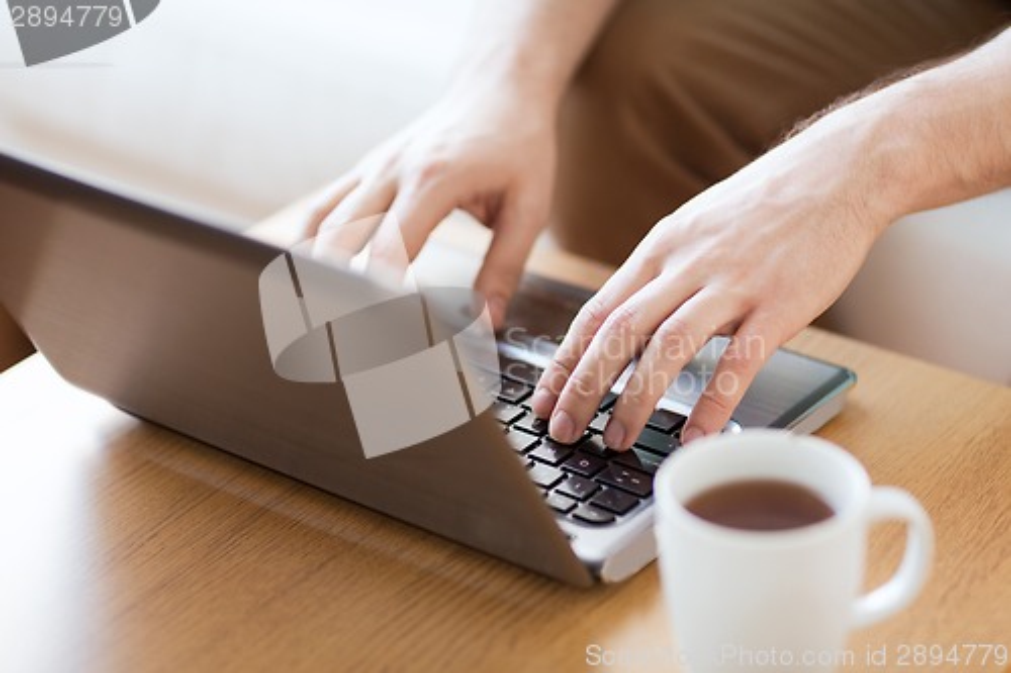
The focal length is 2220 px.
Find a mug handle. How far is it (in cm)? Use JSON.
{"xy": [910, 558], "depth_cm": 90.8}
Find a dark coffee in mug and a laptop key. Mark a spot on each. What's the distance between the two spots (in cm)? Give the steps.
Dark coffee in mug: at (761, 506), depth ~ 91.5 cm
Laptop key: at (627, 479), depth ~ 105.9 cm
Difference in the image plane ~ 4.7 cm
Depth difference = 105.9 - 91.5 = 14.4 cm
Distance = sqrt(difference in the image plane**2 + depth difference**2) = sqrt(4.7**2 + 14.4**2) = 15.1 cm
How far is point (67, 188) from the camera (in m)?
0.990
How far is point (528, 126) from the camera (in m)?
1.353
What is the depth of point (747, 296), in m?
1.104
